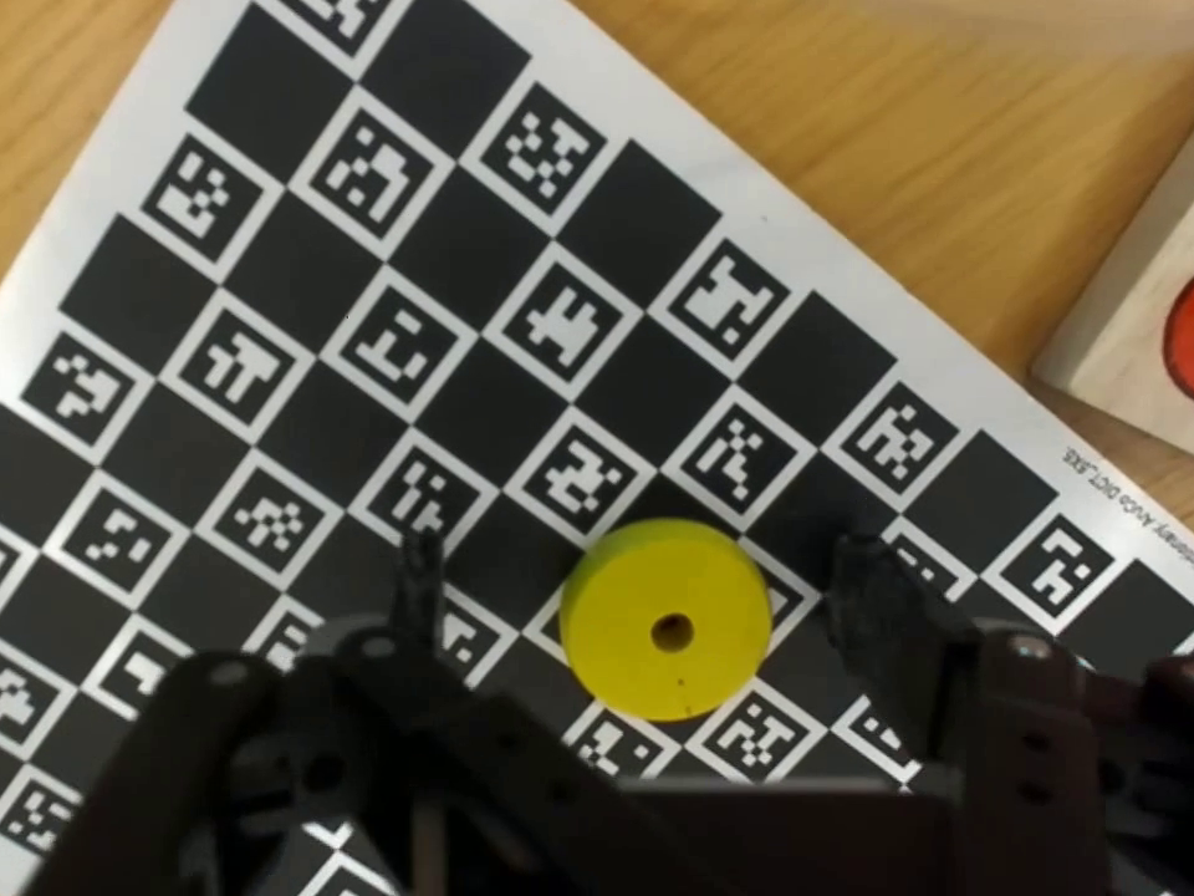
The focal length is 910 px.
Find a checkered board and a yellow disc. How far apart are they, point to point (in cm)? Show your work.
Checkered board: pixel (416, 294), depth ≈ 15.4 cm
Yellow disc: pixel (664, 617), depth ≈ 16.4 cm
Offset across the image ≈ 7.2 cm
Depth offset = 16.4 − 15.4 = 1.0 cm
Straight-line distance = √(offset across the image² + depth offset²) = √(7.2² + 1.0²) = 7.3 cm
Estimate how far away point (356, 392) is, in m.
0.16
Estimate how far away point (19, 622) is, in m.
0.17
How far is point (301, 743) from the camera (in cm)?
11.1
